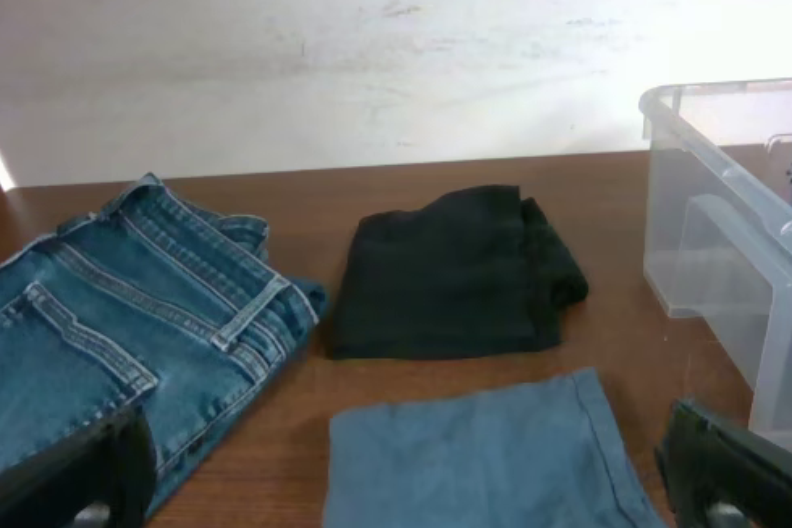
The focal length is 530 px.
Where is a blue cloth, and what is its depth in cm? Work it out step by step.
Position in the image: (501, 460)
Opposite edges: (332, 452), (624, 452)
Span in pixels = 624 - 332 = 292 px
True span ≈ 13.3 cm
Distance = focal length × true span / span in pixels = 530 × 13.3 / 292 = 24.1 cm
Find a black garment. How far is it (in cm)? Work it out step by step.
Position in the image: (463, 278)
Opposite edges: (346, 272), (579, 272)
Span in pixels = 579 - 346 = 233 px
True span ≈ 17.9 cm
Distance = focal length × true span / span in pixels = 530 × 17.9 / 233 = 40.7 cm
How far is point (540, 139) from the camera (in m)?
0.608
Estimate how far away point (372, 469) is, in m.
0.231
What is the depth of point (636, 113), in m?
0.588
